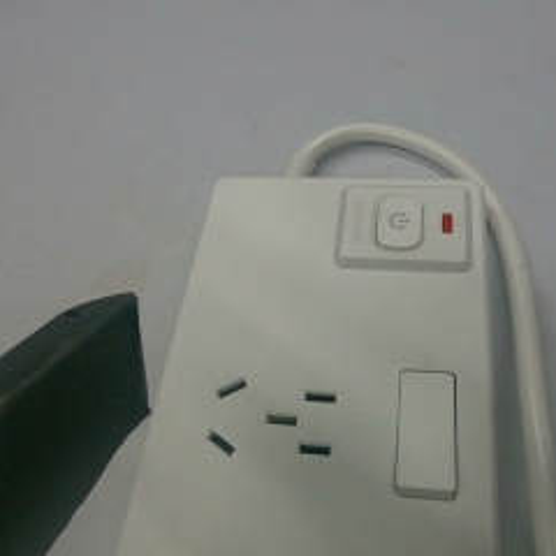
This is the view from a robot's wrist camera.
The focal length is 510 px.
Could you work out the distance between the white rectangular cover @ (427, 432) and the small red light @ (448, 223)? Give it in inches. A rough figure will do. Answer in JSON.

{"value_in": 2}

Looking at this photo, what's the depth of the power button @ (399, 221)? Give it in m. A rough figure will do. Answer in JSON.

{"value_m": 0.14}

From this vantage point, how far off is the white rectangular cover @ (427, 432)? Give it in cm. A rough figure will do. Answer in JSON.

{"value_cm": 12}

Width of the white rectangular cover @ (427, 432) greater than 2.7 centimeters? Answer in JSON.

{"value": false}

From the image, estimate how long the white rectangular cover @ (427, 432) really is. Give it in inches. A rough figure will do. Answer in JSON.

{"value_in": 1}

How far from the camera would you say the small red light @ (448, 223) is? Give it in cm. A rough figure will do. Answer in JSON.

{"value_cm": 14}

